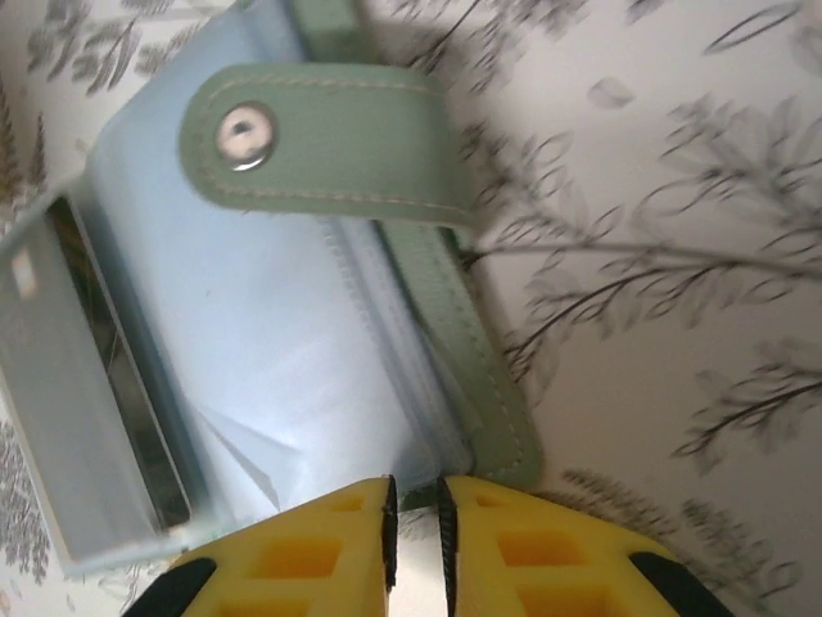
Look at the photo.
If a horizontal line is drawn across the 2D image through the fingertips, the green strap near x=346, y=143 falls above it.
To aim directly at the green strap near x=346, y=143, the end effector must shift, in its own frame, up.
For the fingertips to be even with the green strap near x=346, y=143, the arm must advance 10 mm.
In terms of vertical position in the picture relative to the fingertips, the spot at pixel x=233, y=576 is further down.
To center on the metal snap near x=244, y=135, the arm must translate left.
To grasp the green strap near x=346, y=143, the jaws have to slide left.
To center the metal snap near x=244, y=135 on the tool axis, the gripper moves 27 mm to the left and 63 mm up.
